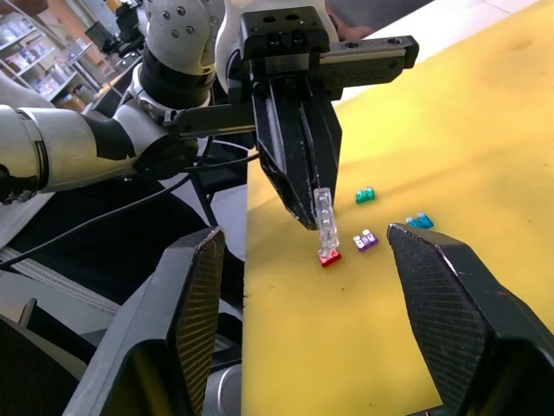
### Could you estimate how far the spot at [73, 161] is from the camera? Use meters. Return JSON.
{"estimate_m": 0.264}

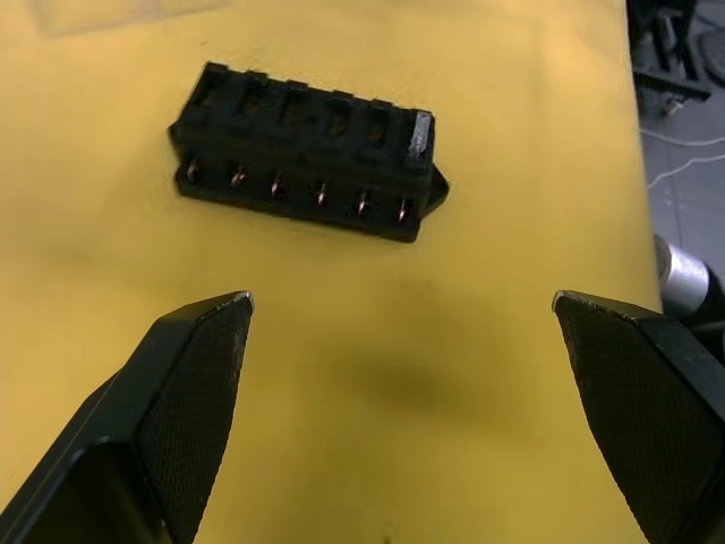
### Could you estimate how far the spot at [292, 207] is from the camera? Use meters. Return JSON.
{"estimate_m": 0.159}

